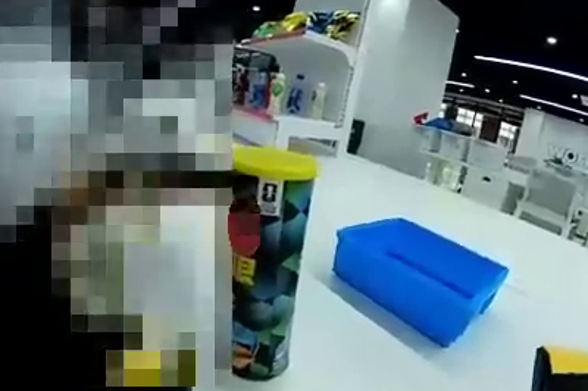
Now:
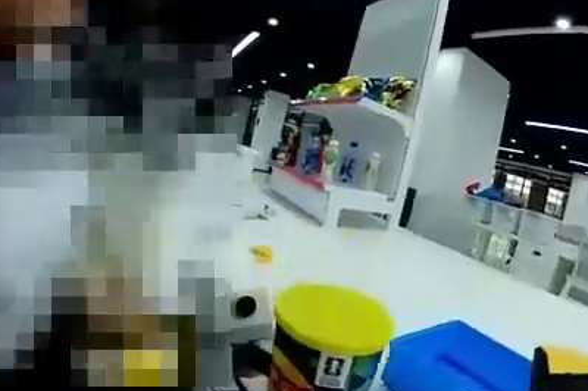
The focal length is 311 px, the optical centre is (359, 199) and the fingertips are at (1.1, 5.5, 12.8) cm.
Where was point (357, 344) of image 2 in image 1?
[287, 169]
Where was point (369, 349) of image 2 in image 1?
[298, 174]
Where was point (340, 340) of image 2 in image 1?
[277, 168]
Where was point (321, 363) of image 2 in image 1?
[259, 190]
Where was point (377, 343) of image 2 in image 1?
[304, 171]
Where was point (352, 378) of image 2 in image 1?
[285, 205]
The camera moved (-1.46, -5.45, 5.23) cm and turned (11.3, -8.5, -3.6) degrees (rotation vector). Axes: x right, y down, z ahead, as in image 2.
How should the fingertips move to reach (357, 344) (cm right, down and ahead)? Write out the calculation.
Match in image 1: (287, 169)
Lens distortion: too large to triangulate
Estimated depth ~ 14.2 cm
Right of the camera ~ -0.1 cm
Down from the camera ~ 7.2 cm
Offset = (right, down, depth) - fingertips = (-0.1, 7.2, 14.2) - (1.1, 5.5, 12.8) = (-1.2, 1.7, 1.4) cm
Between the fingers? maybe
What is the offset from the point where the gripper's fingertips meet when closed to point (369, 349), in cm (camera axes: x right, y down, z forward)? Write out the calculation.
Match in image 1: (298, 174)
Lens distortion: too large to triangulate
Estimated depth ~ 14.5 cm
Right of the camera ~ 0.5 cm
Down from the camera ~ 7.6 cm
Offset = (right, down, depth) - fingertips = (0.5, 7.6, 14.5) - (1.1, 5.5, 12.8) = (-0.6, 2.1, 1.7) cm
Between the fingers? no
